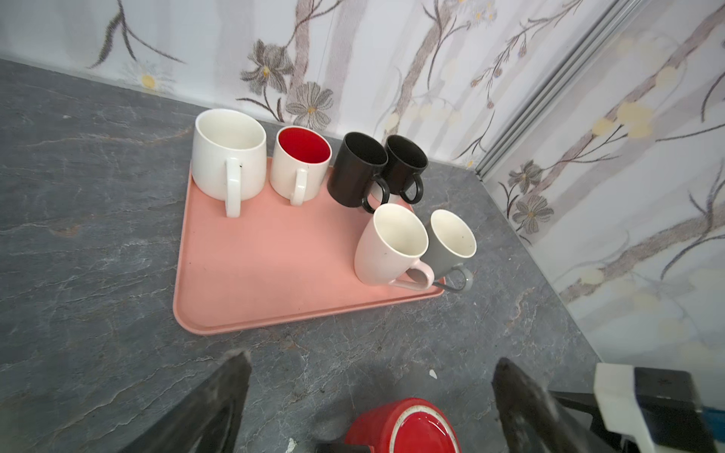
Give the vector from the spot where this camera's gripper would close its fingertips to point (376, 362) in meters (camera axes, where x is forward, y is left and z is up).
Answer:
(0.225, -0.007, -0.113)

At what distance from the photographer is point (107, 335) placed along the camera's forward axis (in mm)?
230

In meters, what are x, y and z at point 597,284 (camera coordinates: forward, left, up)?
(0.596, -0.535, -0.135)

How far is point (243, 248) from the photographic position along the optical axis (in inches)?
12.98

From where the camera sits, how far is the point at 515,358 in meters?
0.419

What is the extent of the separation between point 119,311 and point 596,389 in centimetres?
40.1

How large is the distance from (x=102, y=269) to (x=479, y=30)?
737 millimetres

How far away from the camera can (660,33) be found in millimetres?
527

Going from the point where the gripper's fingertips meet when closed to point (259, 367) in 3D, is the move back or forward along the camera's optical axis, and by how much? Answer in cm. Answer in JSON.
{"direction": "forward", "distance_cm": 17.0}

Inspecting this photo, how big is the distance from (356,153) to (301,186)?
0.460 feet

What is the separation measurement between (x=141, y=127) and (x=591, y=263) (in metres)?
0.931

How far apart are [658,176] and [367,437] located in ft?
2.355

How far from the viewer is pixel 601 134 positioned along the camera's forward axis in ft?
1.980

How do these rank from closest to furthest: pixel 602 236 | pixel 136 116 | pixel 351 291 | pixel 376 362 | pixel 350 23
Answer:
pixel 376 362, pixel 351 291, pixel 136 116, pixel 350 23, pixel 602 236

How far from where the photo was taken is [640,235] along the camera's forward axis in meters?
0.539

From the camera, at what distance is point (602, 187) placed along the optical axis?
59.6cm

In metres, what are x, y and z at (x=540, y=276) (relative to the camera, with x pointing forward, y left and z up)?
(0.604, -0.403, -0.117)

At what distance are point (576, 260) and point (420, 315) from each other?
1.646ft

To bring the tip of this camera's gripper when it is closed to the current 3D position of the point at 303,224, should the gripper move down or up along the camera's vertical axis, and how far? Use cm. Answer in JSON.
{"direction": "up", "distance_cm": 5.0}

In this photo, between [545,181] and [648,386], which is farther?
[545,181]

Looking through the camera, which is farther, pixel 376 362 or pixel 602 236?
pixel 602 236

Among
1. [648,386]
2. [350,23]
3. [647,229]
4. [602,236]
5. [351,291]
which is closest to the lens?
[648,386]

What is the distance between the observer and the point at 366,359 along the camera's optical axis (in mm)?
316

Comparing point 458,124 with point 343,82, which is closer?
point 343,82

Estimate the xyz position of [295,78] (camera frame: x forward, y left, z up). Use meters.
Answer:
(0.517, 0.156, 0.279)

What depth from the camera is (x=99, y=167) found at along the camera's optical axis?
317 mm

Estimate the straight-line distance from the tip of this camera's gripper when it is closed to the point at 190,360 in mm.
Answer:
242
